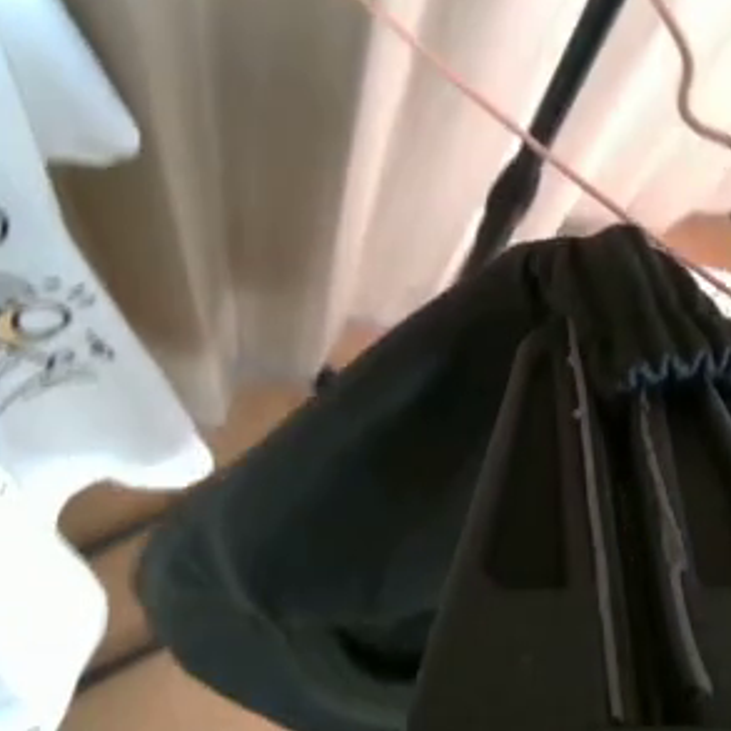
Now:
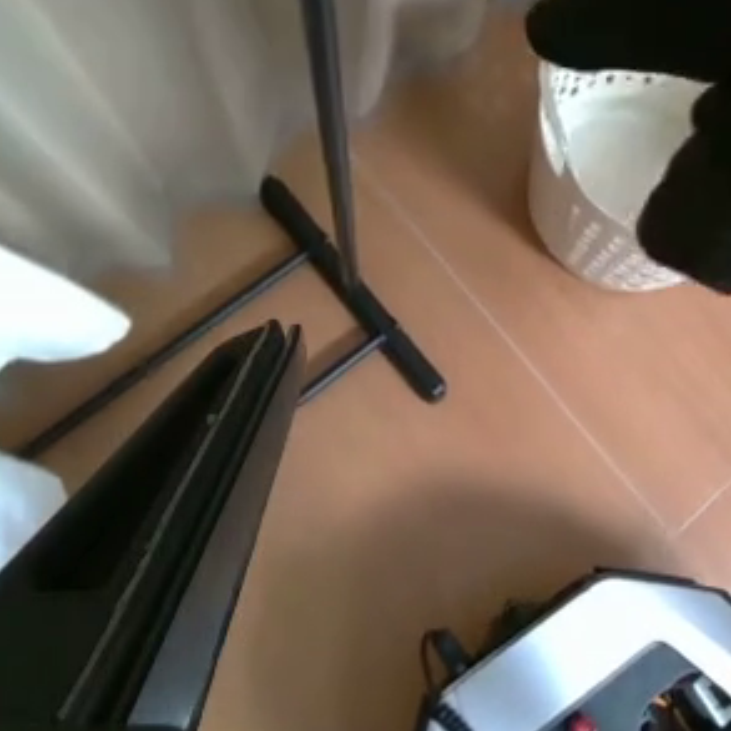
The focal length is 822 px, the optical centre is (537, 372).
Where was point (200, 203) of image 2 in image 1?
[262, 380]
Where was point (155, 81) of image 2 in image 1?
[281, 278]
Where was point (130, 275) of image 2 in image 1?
hidden
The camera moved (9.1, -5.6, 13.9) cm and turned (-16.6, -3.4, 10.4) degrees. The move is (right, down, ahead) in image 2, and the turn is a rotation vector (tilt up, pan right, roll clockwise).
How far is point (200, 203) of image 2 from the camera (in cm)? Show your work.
Same point in image 1: (262, 380)
Lens distortion: small
Corrected for the turn = (262, 380) rotated by (16.6, 3.4, -10.4) degrees = (292, 186)
Parallax in x = 292 - 200 = 92 px
Pixels from centre = 292 - 537 = -245 px
Depth = (focal length · move right - pixels from centre · move ahead) / parallax = (822 · 9.1 - (-245) · 13.9) / 92 = (7480.2 - (-3405.5)) / 92 = 10885.7 / 92 = 118.3 cm
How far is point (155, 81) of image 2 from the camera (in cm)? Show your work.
Same point in image 1: (281, 278)
Lens distortion: small
Corrected for the turn = (281, 278) rotated by (16.6, 3.4, -10.4) degrees = (282, 74)
Parallax in x = 282 - 155 = 127 px
Pixels from centre = 282 - 537 = -255 px
Depth = (focal length · move right - pixels from centre · move ahead) / parallax = (822 · 9.1 - (-255) · 13.9) / 127 = (7480.2 - (-3544.5)) / 127 = 11024.7 / 127 = 86.8 cm
